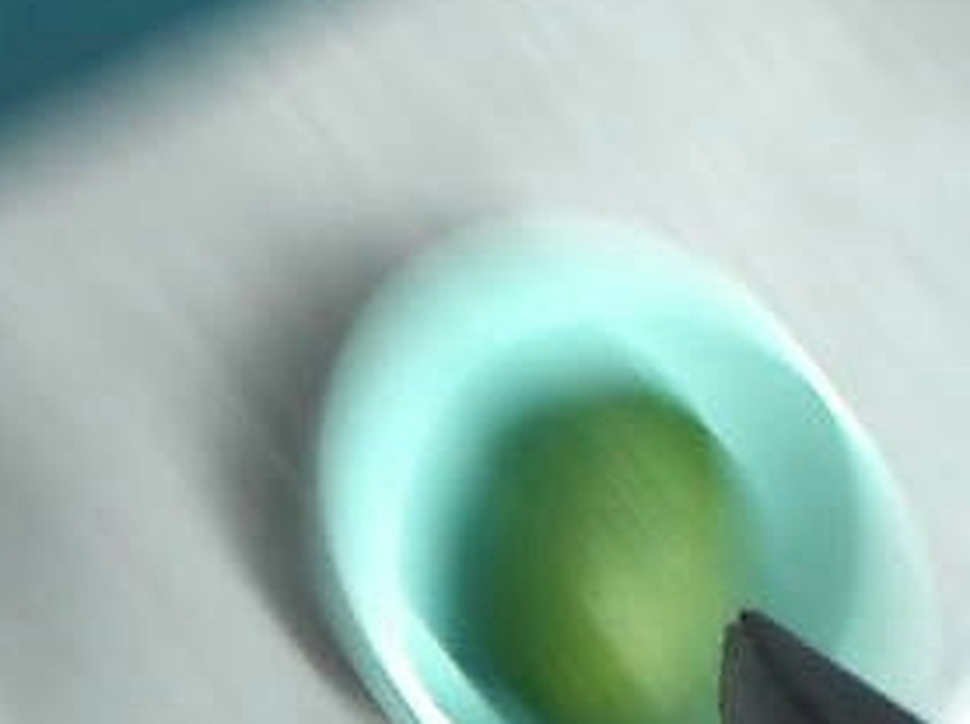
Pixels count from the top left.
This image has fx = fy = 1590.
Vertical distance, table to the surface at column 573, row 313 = 1.2 inches
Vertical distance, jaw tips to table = 8.1 inches
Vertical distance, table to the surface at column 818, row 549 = 1.5 inches
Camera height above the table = 12.7 inches
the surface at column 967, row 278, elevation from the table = 0.0 inches
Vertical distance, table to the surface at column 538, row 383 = 1.1 inches
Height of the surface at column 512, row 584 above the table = 1.1 inches
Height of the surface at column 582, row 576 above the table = 1.6 inches
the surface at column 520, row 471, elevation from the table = 1.1 inches
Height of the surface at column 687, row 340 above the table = 1.5 inches
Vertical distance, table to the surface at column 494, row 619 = 0.7 inches
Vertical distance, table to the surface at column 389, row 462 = 0.0 inches
